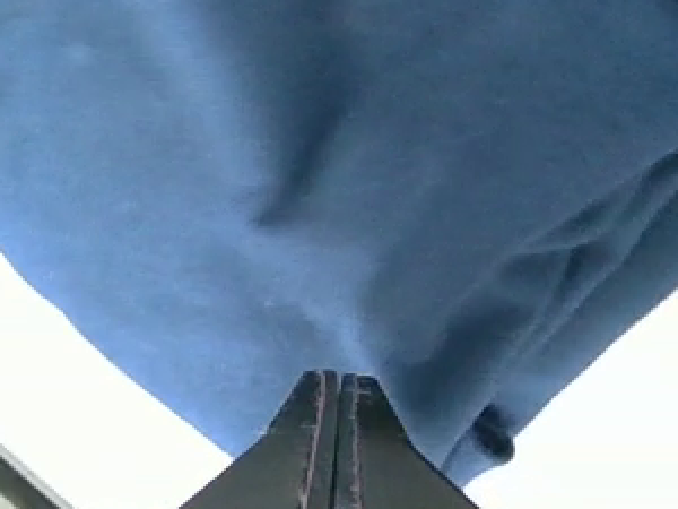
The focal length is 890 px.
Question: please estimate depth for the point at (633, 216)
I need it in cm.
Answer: 13.8 centimetres

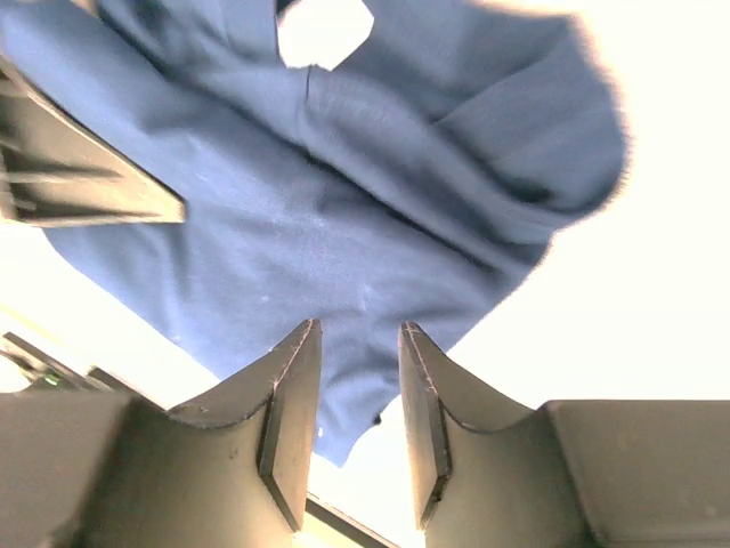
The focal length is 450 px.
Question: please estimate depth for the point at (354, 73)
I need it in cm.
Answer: 17.9 centimetres

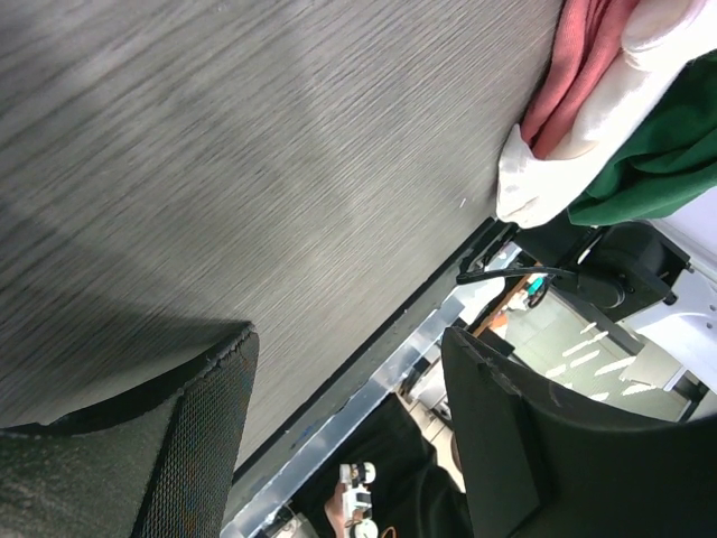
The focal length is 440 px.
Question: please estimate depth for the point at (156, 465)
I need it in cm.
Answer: 7.1 centimetres

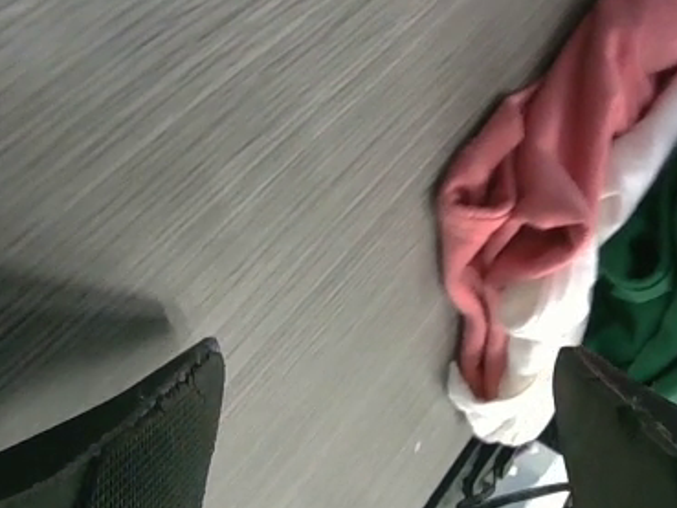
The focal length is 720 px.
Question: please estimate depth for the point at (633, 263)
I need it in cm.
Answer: 26.0 centimetres

